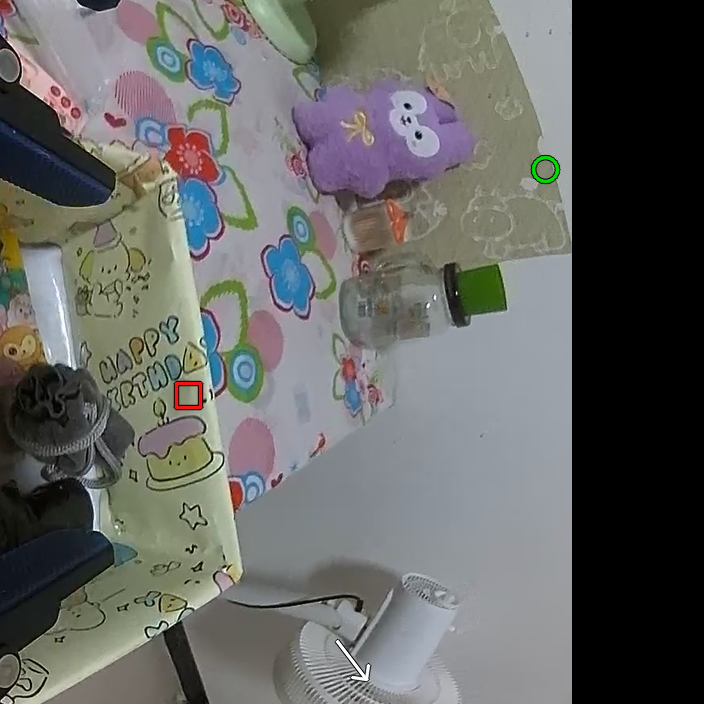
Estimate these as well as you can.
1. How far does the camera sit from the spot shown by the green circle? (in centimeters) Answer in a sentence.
In this image, the depth of the spot shown by the green circle is roughly 54.5 centimeters.
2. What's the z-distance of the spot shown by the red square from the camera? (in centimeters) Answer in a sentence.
From the lens, the spot shown by the red square is about 21.1 centimeters away.
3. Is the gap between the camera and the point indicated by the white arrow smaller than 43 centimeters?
No.
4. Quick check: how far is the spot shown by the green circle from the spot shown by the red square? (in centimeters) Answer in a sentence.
The real-world distance between the spot shown by the green circle and the spot shown by the red square is approximately 57.3 centimeters.
